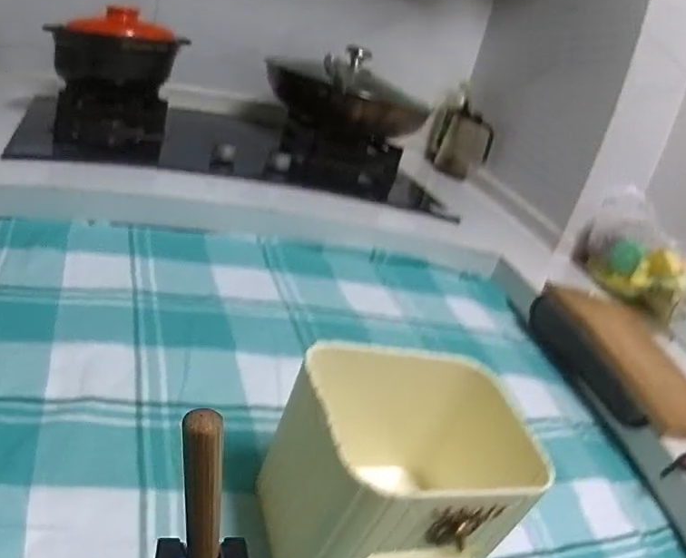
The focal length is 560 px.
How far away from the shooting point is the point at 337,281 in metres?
0.75

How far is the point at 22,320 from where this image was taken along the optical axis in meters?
0.47

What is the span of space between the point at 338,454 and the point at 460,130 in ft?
3.85

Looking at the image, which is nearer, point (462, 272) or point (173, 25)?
point (462, 272)

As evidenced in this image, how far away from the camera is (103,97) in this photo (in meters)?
0.85

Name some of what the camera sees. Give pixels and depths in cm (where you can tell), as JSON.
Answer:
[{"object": "wooden chopstick", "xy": [203, 484]}, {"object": "cream utensil holder", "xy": [401, 530], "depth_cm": 29.5}]

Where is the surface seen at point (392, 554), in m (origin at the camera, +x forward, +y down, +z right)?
(0.315, 0.165, 0.037)

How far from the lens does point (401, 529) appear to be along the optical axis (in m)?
0.29

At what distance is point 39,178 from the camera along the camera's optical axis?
0.64 m

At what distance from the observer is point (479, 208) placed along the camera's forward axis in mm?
1174

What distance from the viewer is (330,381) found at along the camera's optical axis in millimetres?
383

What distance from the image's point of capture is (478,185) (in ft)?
4.41

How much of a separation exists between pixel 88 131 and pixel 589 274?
0.95 metres

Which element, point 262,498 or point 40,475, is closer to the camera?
point 40,475

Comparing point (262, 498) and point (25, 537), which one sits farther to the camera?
point (262, 498)

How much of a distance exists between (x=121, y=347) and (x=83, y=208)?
0.864 ft

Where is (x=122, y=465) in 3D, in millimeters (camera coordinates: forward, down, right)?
(369, 134, -160)

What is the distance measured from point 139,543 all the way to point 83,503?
50 millimetres
